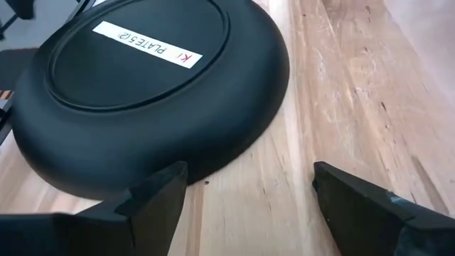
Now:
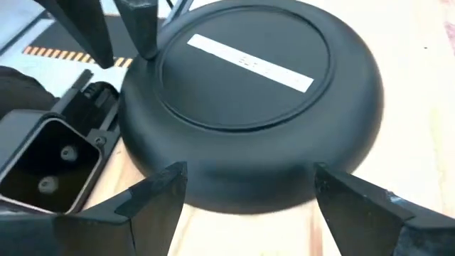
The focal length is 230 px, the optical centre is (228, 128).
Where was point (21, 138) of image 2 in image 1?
out of view
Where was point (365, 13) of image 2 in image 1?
out of view
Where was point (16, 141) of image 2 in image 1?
out of view
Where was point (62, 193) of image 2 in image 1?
out of view
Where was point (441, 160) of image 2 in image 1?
[317, 111]
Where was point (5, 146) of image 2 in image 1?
out of view
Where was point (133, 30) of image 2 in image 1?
moved
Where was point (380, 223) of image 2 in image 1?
on the gripper
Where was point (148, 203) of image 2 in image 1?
on the gripper
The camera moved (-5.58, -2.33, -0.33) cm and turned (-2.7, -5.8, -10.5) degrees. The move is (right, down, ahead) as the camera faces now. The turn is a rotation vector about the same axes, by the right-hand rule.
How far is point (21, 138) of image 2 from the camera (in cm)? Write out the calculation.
In image 1: out of view, so can't triangulate
Estimated depth ≈ 10.6 cm
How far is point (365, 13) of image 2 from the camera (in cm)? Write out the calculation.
In image 1: out of view, so can't triangulate
Estimated depth ≈ 20.6 cm
